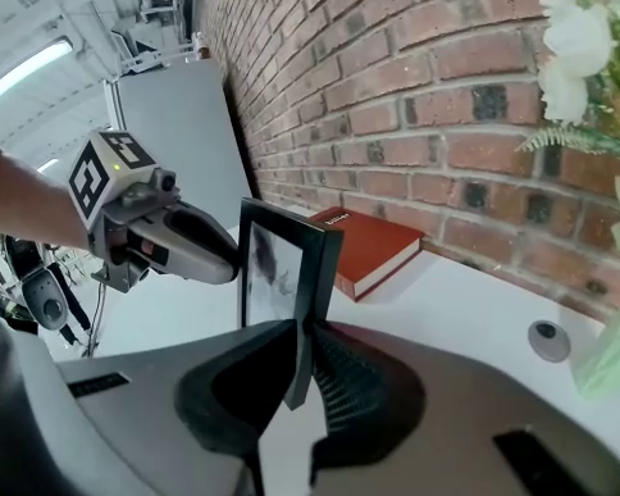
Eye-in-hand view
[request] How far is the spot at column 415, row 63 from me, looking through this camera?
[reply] The spot at column 415, row 63 sits about 17.7 centimetres away.
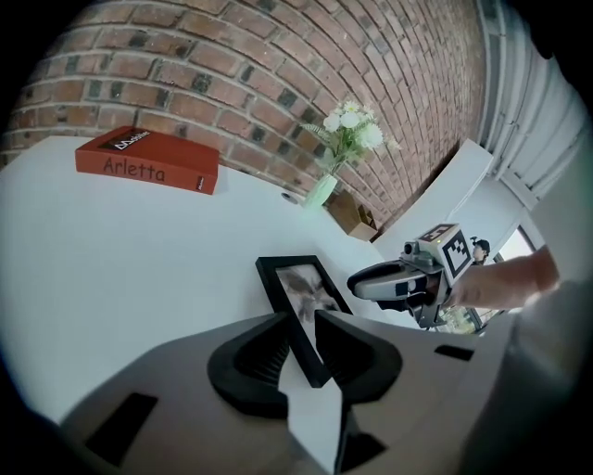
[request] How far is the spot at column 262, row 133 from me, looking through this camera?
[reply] The spot at column 262, row 133 sits about 30.8 centimetres away.
